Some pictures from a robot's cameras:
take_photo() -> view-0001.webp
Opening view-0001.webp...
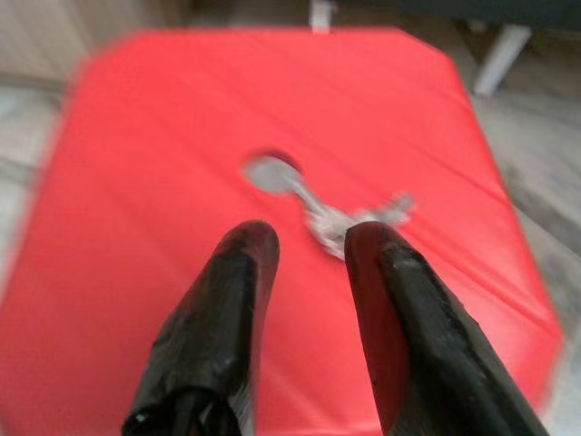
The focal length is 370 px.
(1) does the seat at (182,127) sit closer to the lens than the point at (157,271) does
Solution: No
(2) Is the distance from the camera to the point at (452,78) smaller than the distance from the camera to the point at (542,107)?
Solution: Yes
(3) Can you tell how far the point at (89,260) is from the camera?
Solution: Around 16.9 centimeters
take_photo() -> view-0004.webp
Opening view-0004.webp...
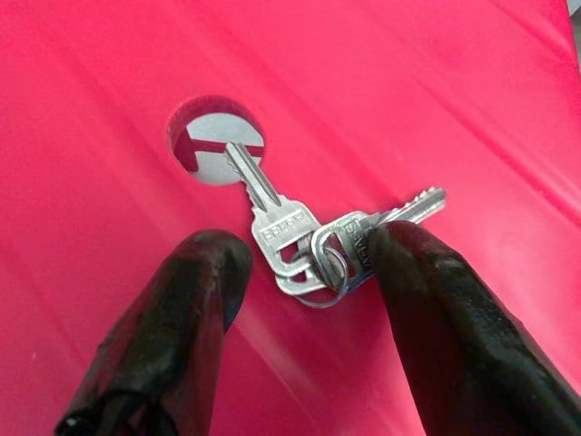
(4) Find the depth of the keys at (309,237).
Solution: Around 10.8 centimeters
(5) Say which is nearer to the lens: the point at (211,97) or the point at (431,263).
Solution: The point at (431,263)
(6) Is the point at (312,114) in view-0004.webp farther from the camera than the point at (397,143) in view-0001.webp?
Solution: No
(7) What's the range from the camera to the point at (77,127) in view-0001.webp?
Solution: Around 21.0 centimeters
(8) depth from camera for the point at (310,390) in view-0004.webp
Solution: Around 9.4 centimeters
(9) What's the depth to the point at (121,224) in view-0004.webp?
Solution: Around 10.8 centimeters
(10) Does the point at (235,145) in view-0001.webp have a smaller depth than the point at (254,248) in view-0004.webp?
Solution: No
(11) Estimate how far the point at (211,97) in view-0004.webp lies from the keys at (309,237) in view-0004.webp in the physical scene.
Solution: Around 6.0 centimeters
